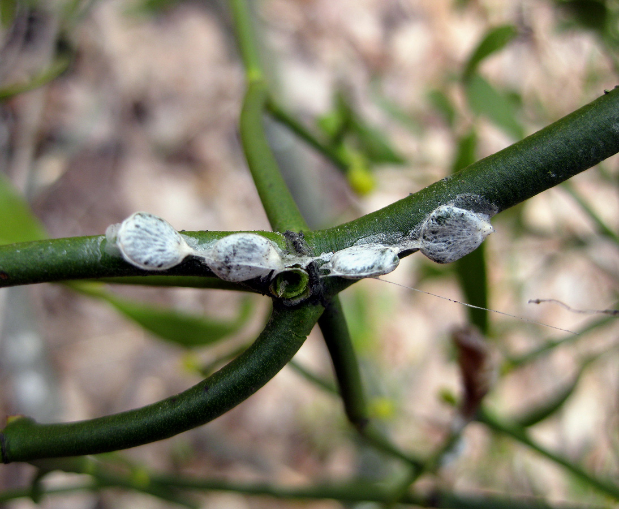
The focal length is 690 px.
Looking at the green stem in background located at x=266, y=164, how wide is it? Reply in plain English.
Just about 0.3 cm.
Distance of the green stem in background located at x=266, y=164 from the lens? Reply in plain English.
Around 8.1 cm.
